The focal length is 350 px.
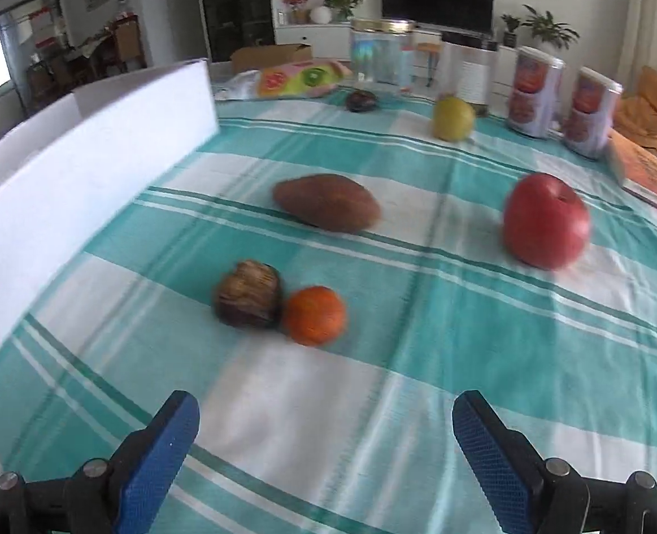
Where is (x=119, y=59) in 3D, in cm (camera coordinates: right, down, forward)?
(-236.0, -246.0, 295.0)

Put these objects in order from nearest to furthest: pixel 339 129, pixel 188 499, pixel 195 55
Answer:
pixel 188 499 → pixel 339 129 → pixel 195 55

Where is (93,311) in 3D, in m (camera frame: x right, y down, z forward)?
(-0.164, 0.027, 0.202)

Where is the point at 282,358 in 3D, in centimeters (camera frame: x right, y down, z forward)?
(-2.4, 4.7, 17.5)

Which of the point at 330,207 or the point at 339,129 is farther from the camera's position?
the point at 339,129

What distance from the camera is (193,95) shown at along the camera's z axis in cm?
33.1

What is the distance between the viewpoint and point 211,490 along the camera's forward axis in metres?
0.124

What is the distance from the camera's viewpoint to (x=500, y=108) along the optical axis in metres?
0.436

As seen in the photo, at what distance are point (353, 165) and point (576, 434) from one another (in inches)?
10.91

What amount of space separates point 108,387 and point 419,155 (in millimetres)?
327

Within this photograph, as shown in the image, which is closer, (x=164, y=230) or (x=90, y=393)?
(x=90, y=393)

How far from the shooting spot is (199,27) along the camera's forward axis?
3245 mm

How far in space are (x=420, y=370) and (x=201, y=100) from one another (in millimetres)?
356

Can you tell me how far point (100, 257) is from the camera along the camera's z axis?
24.2 cm

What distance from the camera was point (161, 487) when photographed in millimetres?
70

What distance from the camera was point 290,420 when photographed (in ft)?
0.491

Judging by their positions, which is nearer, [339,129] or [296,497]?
[296,497]

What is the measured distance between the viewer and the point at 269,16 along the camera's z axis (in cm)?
246.8

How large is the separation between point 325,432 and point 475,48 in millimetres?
472

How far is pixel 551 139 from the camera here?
0.391 metres

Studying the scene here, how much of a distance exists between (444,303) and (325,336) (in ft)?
0.247

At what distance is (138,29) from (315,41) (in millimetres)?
2322

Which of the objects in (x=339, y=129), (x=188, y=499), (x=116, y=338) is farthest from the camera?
(x=339, y=129)
